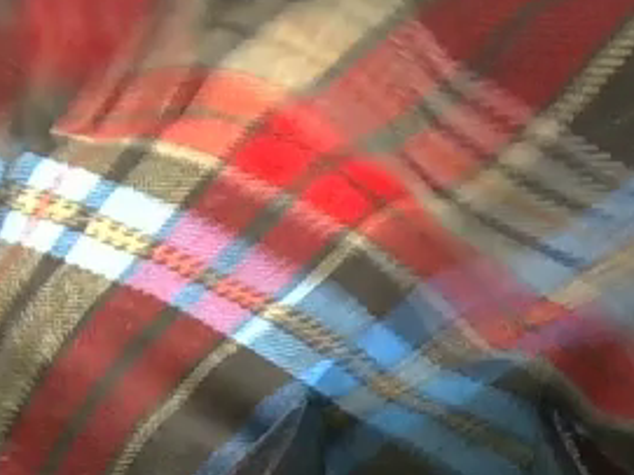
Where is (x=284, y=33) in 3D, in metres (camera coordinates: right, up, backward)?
(-0.003, 0.023, -0.109)

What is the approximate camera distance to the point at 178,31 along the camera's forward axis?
11.2cm

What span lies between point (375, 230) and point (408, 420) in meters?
0.031

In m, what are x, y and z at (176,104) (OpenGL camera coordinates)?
(-0.017, 0.016, -0.115)

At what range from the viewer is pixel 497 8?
4.08 inches

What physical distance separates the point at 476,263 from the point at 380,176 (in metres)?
0.017

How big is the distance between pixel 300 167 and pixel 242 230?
12 mm

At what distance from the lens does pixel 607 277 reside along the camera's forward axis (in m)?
0.116

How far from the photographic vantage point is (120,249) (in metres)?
0.125

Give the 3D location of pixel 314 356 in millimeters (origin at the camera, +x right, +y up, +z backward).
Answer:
(0, -17, -130)

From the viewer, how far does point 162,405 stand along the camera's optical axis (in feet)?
0.451

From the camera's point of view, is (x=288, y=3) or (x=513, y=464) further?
(x=513, y=464)

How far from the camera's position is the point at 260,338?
0.130 m

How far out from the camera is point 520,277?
118 millimetres

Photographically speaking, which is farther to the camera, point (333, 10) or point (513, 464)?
point (513, 464)

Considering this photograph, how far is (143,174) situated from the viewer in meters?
0.120

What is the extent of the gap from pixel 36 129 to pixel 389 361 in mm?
55

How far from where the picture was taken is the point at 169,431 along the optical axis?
14.0 cm

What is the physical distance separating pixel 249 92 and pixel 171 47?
1.0cm
